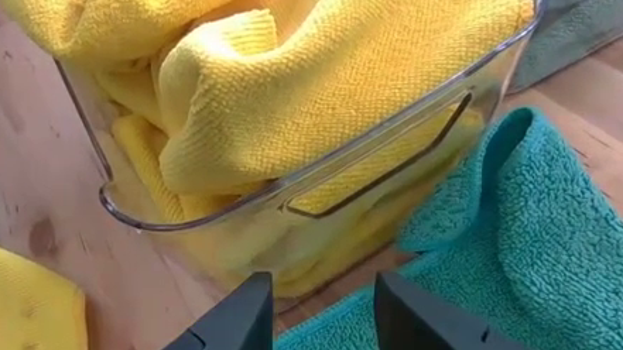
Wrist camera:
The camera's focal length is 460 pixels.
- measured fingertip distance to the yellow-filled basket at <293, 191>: 5.1 centimeters.
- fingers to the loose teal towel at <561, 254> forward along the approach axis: 7.2 centimeters.
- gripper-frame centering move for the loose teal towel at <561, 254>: 10.0 centimeters right, then 2.4 centimeters down.
